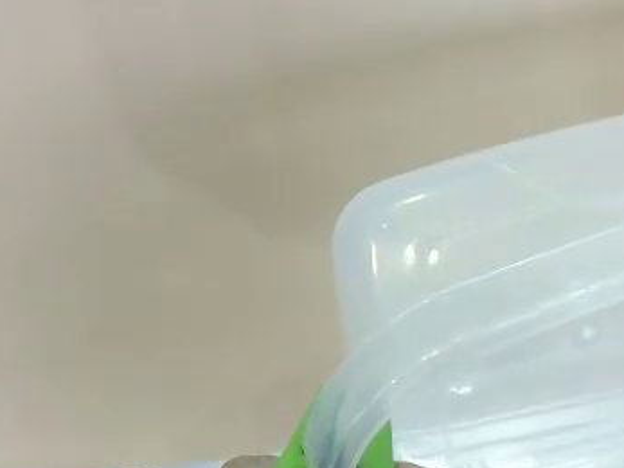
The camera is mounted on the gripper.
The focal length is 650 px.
Measured from the camera, the surface at 272,355 is 38.3 centimetres away.
The surface at 488,45 appears at a camera distance of 31.1 centimetres.
Relative to the camera, the surface at 22,168 sits at a depth of 32.7 centimetres.
Depth-wise, the surface at 45,404 exceeds the surface at 105,54 by 9.0 centimetres.
